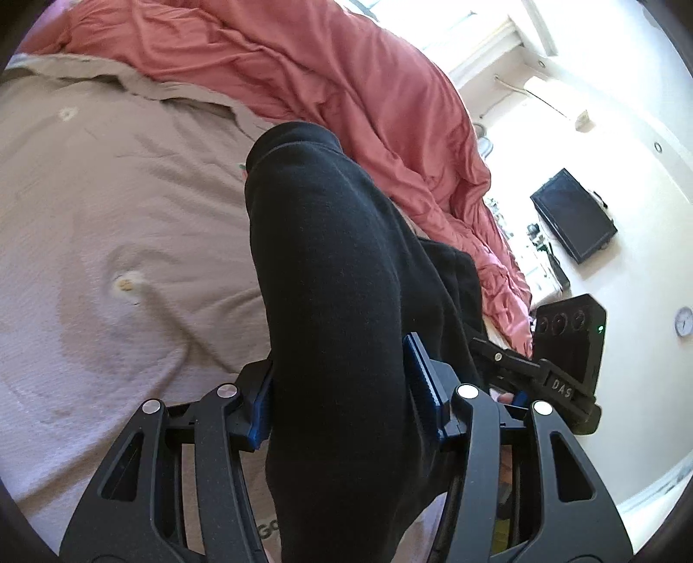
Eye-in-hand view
Compute the depth of the point at column 402, row 145 in camera coordinates. [cm] Leave out the unit. 62
Of the soft black knit garment @ column 334, row 277 and the point at column 210, row 279, which is a longer way from the camera? point at column 210, row 279
Find out if the point at column 280, row 419 is farther than 5 cm from the camera Yes
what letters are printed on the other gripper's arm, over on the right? DAS
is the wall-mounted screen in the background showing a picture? No, it's dark
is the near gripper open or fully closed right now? Open, around black fabric
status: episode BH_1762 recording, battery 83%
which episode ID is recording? The episode being recorded is BH_1762.
Tell me whether the point at column 405, row 474 is closer to the camera than the point at column 506, row 286. Yes
